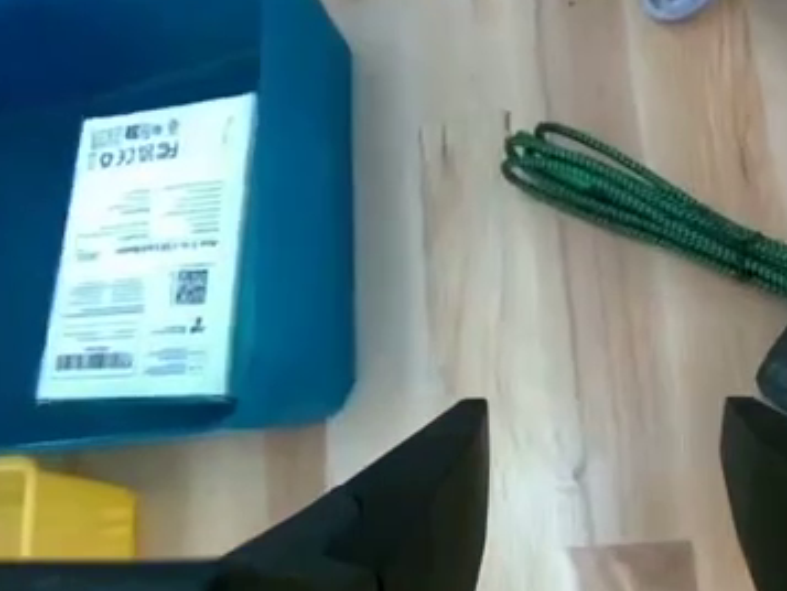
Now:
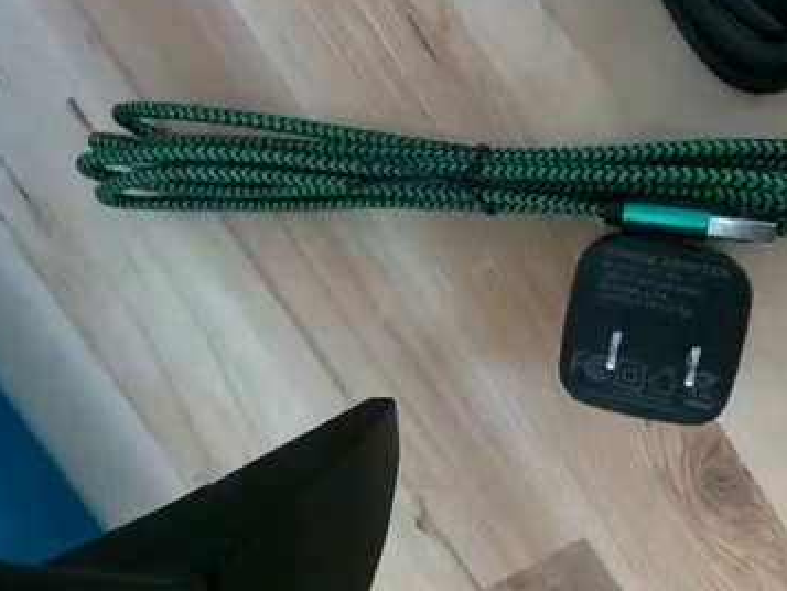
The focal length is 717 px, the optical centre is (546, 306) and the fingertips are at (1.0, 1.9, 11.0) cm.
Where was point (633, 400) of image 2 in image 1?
out of view
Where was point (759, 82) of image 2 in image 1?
out of view
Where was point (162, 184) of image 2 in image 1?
[538, 173]
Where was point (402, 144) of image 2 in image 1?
[707, 211]
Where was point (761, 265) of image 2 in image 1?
out of view
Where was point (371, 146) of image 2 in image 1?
[685, 205]
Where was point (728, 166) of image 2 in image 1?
out of view
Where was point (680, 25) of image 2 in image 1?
out of view
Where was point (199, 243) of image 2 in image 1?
[534, 223]
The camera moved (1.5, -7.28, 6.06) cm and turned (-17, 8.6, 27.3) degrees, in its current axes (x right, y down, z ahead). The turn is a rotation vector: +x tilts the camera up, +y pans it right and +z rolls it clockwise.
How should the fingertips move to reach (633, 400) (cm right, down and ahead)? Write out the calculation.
In image 1: out of view, so can't triangulate
Depth by eye ≈ 13.2 cm
Right of the camera = (x − centre x) × depth / focal length = (633 − 546) × 13.2 / 717 = 1.6 cm
Down from the camera = (y − centre y) × depth / focal length = (400 − 306) × 13.2 / 717 = 1.7 cm
From the fingertips = (right, down, depth) − fingertips = (1.6, 1.7, 13.2) − (1.0, 1.9, 11.0) = (0.6, -0.2, 2.2) cm
Is that point where the fingertips would close? no
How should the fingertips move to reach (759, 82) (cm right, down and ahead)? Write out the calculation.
In image 1: out of view, so can't triangulate
Depth by eye ≈ 14.6 cm
Right of the camera = (x − centre x) × depth / focal length = (759 − 546) × 14.6 / 717 = 4.3 cm
Down from the camera = (y − centre y) × depth / focal length = (82 − 306) × 14.6 / 717 = -4.6 cm
From the fingertips = (right, down, depth) − fingertips = (4.3, -4.6, 14.6) − (1.0, 1.9, 11.0) = (3.3, -6.5, 3.6) cm
Is that point where the fingertips would close? no
